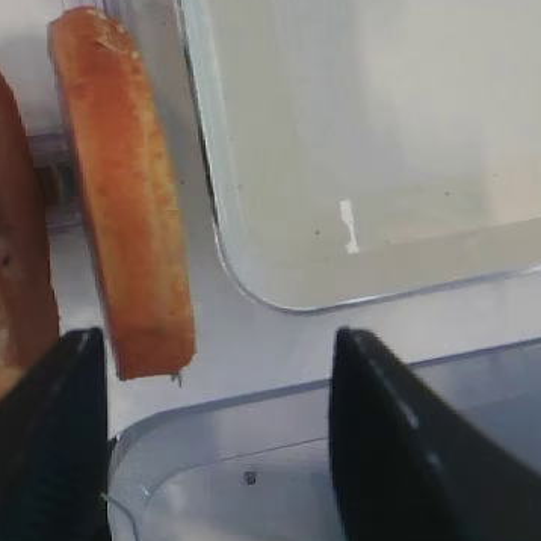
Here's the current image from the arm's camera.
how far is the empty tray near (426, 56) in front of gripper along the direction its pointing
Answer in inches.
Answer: 6 in.
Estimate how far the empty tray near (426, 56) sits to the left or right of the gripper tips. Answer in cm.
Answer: Probably 7 cm right.
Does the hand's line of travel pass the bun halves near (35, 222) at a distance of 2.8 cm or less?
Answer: Nope.
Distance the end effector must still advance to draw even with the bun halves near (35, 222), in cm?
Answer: About 10 cm, forward only.
